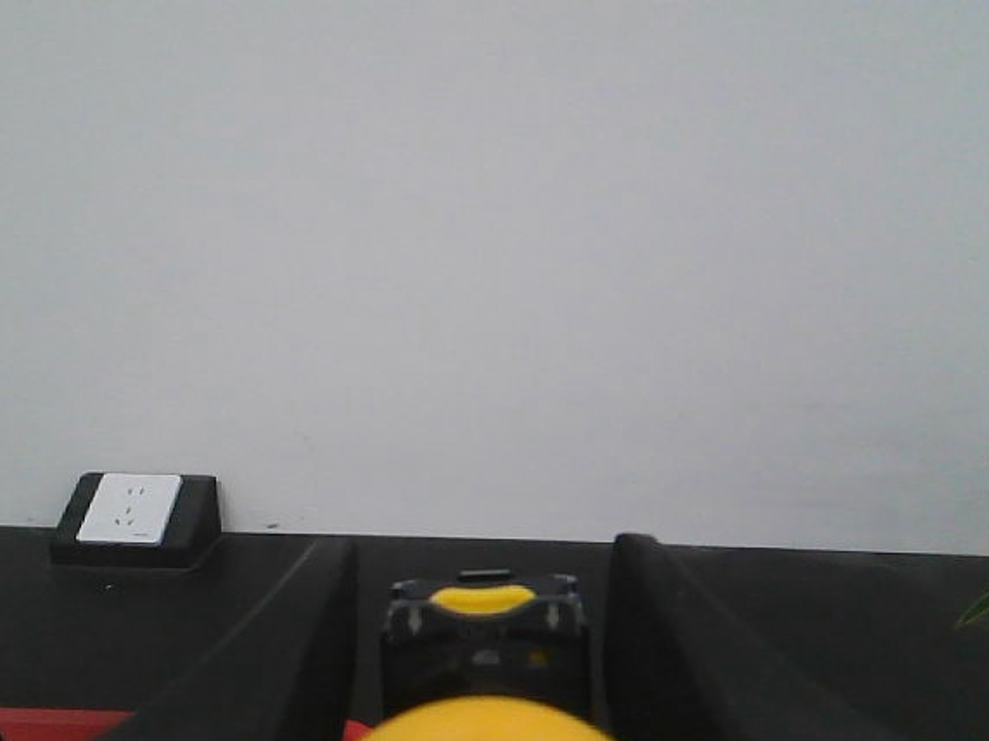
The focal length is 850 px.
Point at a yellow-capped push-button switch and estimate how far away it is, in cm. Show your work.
Pixel: (462, 600)
Endpoints: (429, 600), (531, 600)
Size in the image = 531 - 429 = 102 px
True size ≈ 1.2 cm
Distance from the camera = focal length × true size / size in the image = 850 × 1.2 / 102 = 10.0 cm
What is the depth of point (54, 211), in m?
0.861
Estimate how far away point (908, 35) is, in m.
0.774
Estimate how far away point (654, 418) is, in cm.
91.3
